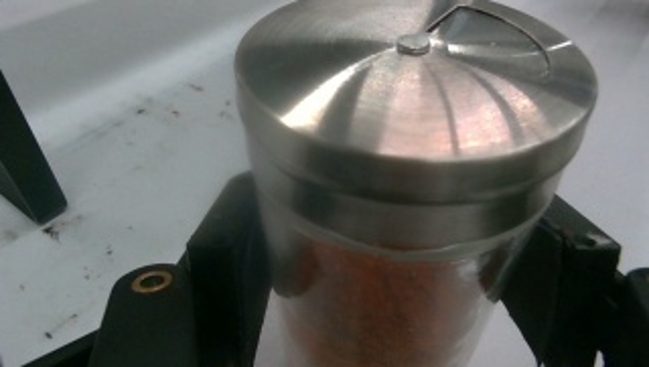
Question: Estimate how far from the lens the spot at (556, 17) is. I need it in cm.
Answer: Approx. 32.8 centimeters

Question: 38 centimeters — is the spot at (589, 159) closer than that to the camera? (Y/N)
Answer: Y

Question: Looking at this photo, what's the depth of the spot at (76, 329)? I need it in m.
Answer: Approx. 0.137 meters

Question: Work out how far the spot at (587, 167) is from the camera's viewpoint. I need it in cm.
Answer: Approx. 20.2 centimeters

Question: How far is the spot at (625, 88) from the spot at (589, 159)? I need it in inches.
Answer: Approx. 3.4 inches

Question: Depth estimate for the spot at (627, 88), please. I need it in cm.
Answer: Approx. 25.7 centimeters

